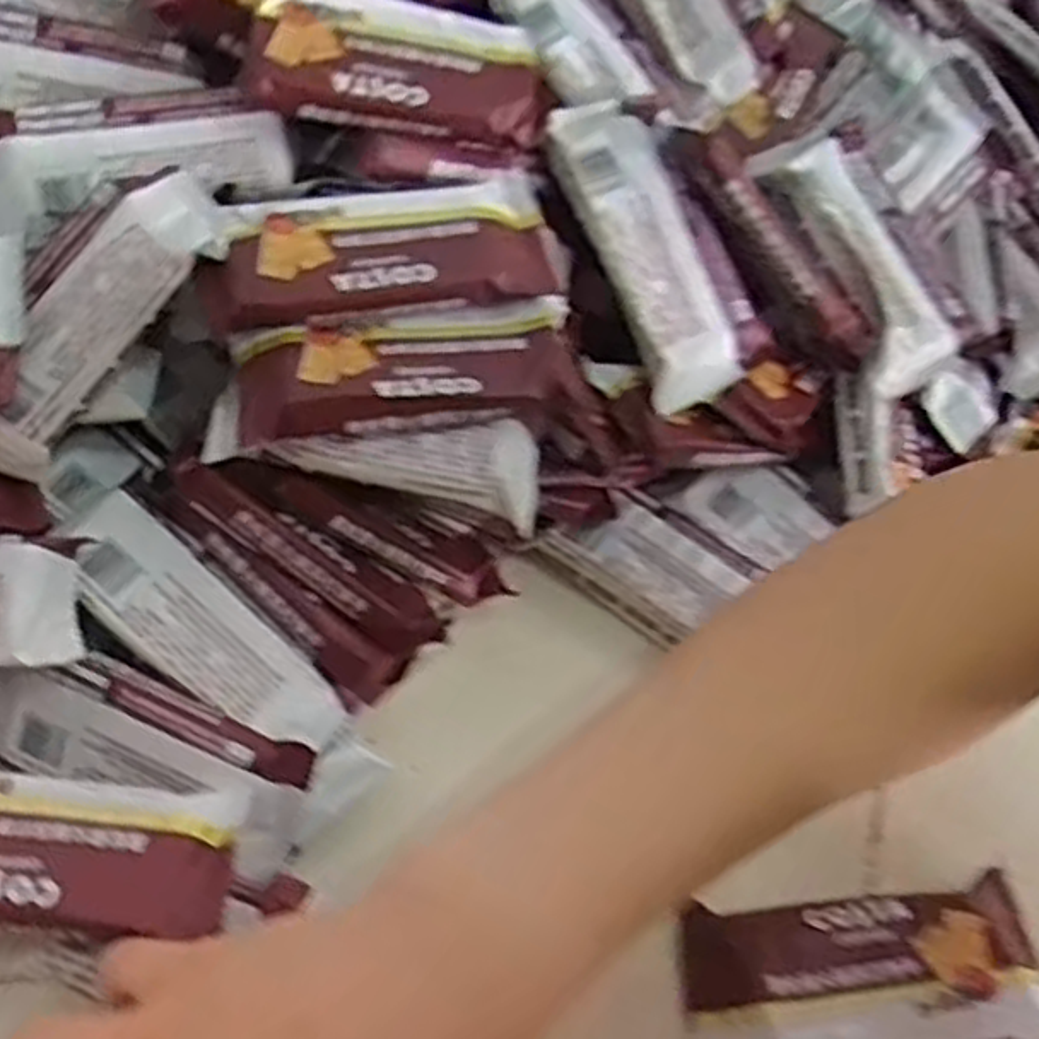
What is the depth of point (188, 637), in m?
0.363
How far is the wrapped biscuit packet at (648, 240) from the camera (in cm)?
41.1
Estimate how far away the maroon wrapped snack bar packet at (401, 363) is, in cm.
35.6
